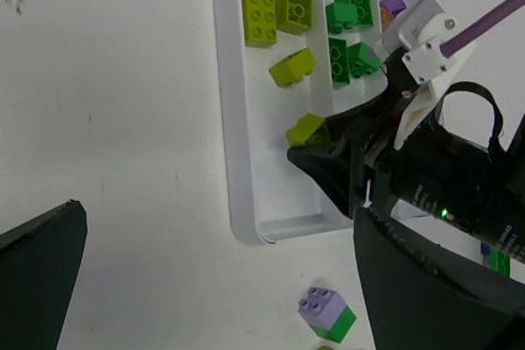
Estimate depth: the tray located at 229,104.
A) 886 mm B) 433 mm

B

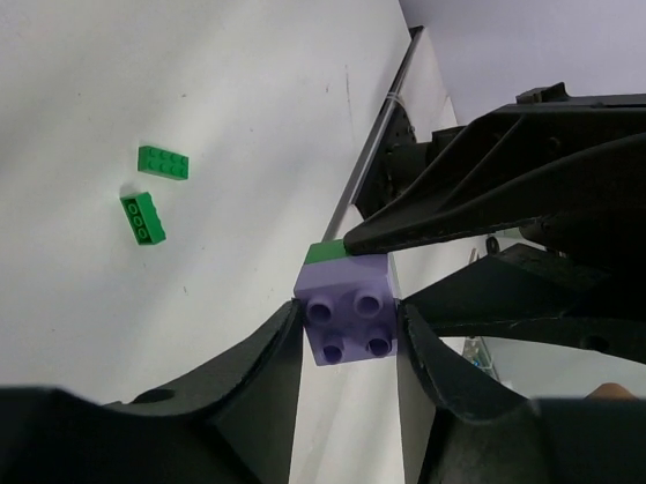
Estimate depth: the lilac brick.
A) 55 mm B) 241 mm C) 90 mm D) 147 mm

D

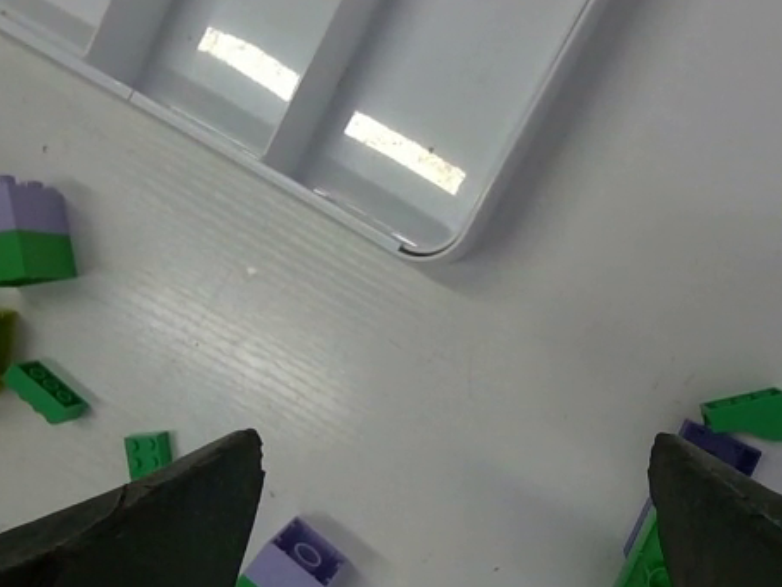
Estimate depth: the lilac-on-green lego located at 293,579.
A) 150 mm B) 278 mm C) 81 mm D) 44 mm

B

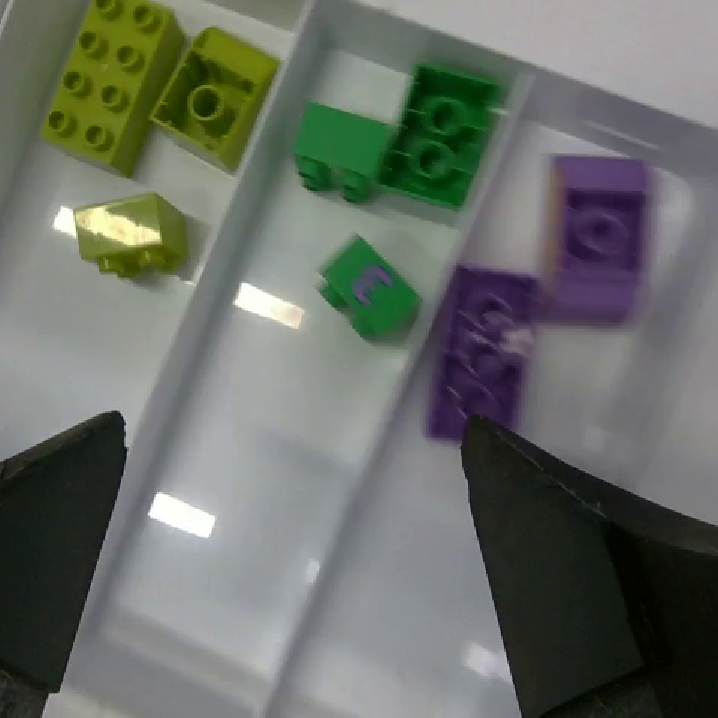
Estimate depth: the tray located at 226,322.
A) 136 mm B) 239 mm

B

